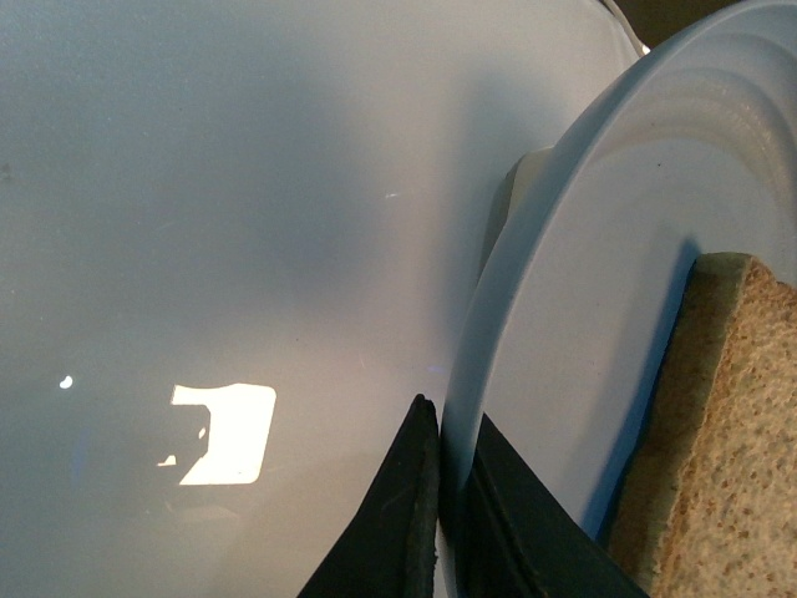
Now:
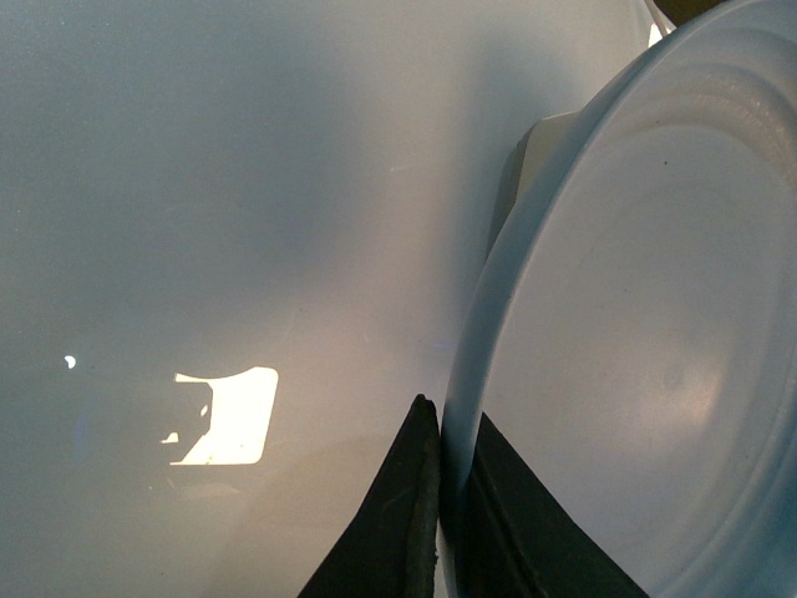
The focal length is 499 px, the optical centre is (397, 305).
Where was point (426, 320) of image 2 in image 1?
[421, 341]
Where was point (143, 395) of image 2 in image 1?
[141, 417]
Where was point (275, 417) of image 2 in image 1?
[272, 439]
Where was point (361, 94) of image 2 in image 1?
[357, 121]
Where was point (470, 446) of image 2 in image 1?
on the gripper
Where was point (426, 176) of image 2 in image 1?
[420, 200]
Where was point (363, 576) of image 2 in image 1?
on the gripper
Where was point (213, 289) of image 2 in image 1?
[212, 311]
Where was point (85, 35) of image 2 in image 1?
[92, 65]
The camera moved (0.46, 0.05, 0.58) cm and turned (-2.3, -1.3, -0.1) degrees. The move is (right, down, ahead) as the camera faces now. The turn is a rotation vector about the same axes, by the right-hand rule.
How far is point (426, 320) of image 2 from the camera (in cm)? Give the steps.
In image 1: (421, 341)
Lens distortion: small
With the camera's turn undone = (421, 341) rotated by (2.3, 1.3, 0.1) degrees = (432, 321)
Parallax in x = 432 - 426 = 6 px, too small to triangulate
Depth by eye ≈ 38.7 cm
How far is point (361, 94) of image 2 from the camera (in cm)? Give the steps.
In image 1: (357, 121)
Lens distortion: small
With the camera's turn undone = (357, 121) rotated by (2.3, 1.3, 0.1) degrees = (368, 98)
Parallax in x = 368 - 361 = 7 px, too small to triangulate
Depth by eye ≈ 34.4 cm
